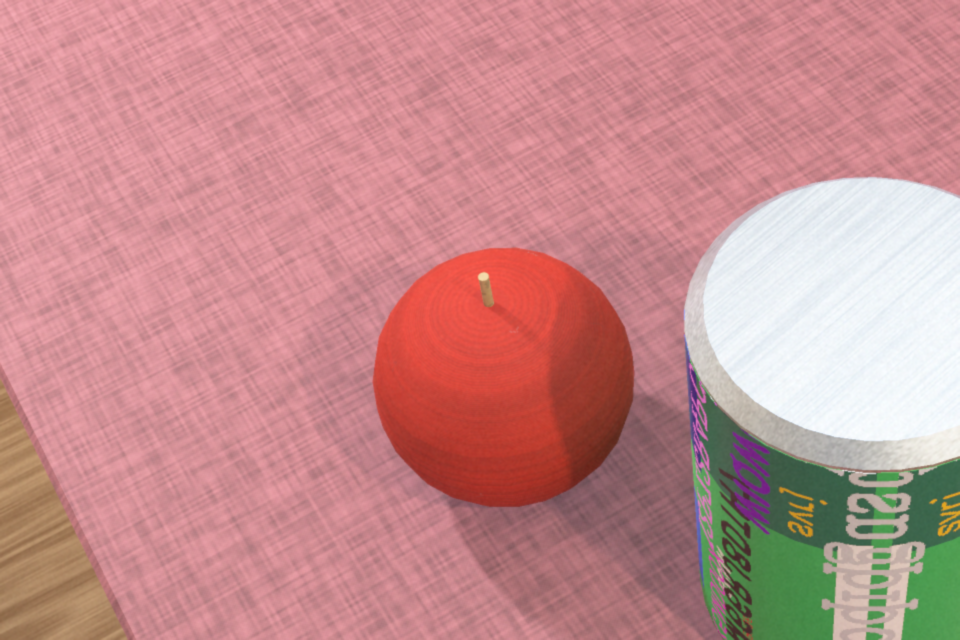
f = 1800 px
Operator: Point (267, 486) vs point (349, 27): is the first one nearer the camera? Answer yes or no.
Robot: Yes.
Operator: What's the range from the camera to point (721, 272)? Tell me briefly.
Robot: The estimated depth of point (721, 272) from the camera is 14.5 inches.
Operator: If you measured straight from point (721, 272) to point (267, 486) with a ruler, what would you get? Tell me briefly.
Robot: The direct distance between point (721, 272) and point (267, 486) works out to 6.5 inches.
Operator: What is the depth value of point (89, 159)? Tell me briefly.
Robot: Point (89, 159) appears at a camera distance of 22.4 inches.
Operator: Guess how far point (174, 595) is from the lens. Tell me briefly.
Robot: The range from the camera to point (174, 595) is 18.4 inches.
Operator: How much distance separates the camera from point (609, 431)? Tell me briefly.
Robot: The camera is separated from point (609, 431) by 17.4 inches.
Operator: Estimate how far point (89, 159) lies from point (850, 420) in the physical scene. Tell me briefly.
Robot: The direct distance between point (850, 420) and point (89, 159) works out to 12.0 inches.
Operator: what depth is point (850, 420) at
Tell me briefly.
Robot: Relative to the camera, point (850, 420) sits at a depth of 13.5 inches.
